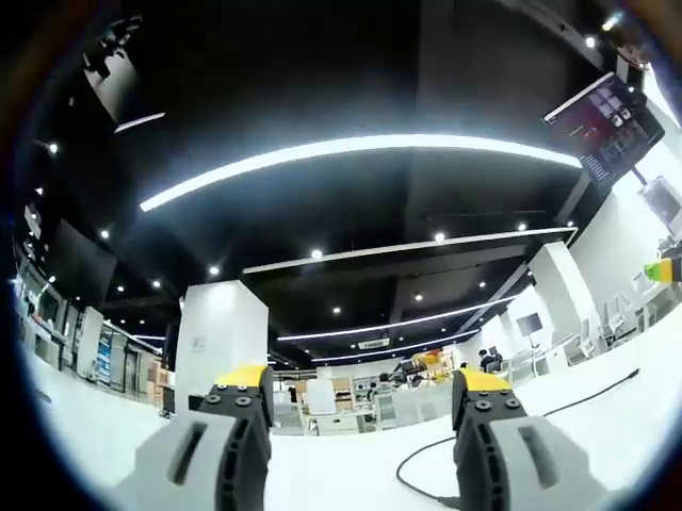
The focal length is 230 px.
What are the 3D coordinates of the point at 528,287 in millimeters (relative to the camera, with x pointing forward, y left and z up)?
(5195, -4962, -770)

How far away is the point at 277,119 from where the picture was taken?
1.672 meters

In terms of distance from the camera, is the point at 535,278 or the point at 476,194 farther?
the point at 535,278

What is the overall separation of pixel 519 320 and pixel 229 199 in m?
4.880

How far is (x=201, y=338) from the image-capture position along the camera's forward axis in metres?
2.265

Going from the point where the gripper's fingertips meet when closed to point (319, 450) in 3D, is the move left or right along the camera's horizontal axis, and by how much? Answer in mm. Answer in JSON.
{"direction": "left", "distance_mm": 125}

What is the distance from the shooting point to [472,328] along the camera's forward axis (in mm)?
5553

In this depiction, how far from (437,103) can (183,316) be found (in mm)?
4025

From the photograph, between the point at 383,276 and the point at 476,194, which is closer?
the point at 476,194

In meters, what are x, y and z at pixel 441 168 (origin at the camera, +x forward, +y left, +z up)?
(2.354, -0.974, 1.091)

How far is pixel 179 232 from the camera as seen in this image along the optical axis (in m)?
2.506

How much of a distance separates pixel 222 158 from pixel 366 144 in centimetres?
153.2

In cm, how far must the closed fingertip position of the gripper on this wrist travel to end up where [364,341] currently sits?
553.9

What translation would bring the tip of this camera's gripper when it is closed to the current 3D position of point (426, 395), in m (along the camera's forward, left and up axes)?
(1.159, -0.465, -0.859)

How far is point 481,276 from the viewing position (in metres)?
4.497

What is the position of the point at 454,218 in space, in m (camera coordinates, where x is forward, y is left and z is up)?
(3.047, -1.402, 0.629)

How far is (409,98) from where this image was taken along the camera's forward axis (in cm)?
161.7

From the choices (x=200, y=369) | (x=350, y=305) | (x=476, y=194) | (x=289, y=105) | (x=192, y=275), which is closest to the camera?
(x=289, y=105)

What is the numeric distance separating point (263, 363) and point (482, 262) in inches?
166.65

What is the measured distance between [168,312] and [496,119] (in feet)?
19.224

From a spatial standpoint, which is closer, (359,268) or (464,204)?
(464,204)

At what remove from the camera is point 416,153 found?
218.3 cm

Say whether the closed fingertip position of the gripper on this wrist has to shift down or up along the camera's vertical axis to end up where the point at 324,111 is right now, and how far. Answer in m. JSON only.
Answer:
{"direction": "up", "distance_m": 1.406}

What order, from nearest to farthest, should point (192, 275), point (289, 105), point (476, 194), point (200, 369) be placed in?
point (289, 105) → point (200, 369) → point (476, 194) → point (192, 275)

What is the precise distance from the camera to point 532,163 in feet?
7.216

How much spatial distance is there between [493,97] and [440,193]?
1.435 m

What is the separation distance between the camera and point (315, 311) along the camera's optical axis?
4731mm
